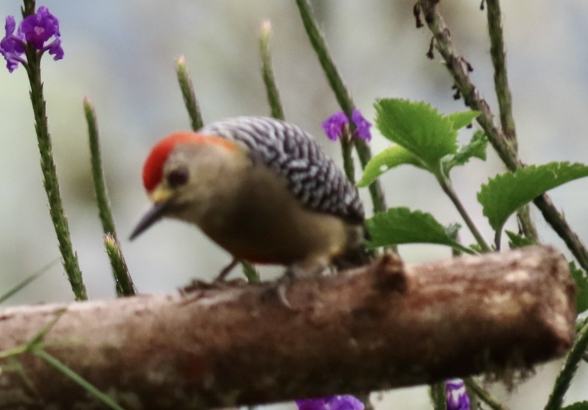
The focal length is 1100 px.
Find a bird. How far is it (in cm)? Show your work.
Location: (257, 194)
Edge pixels: (148, 157), (365, 231)
Span in pixels = sqrt((365 - 148)^2 + (231 - 157)^2) = 229 px
Real span ≈ 10.9 cm
Distance = focal length * real span / span in pixels = 1100 * 10.9 / 229 = 52.4 cm
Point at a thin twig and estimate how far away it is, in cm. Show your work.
Location: (197, 126)
Edge pixels: (177, 59), (251, 277)
Span in pixels = sqrt((251 - 177)^2 + (277 - 59)^2) = 230 px
Real span ≈ 13.4 cm
Distance = focal length * real span / span in pixels = 1100 * 13.4 / 230 = 64.1 cm
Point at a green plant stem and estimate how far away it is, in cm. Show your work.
Location: (51, 176)
Edge pixels: (28, 46), (77, 298)
Span in pixels = sqrt((77 - 28)^2 + (298 - 46)^2) = 257 px
Real span ≈ 13.6 cm
Distance = focal length * real span / span in pixels = 1100 * 13.6 / 257 = 58.2 cm
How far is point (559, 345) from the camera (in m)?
0.452
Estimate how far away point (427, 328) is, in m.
0.455
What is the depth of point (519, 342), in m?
0.454
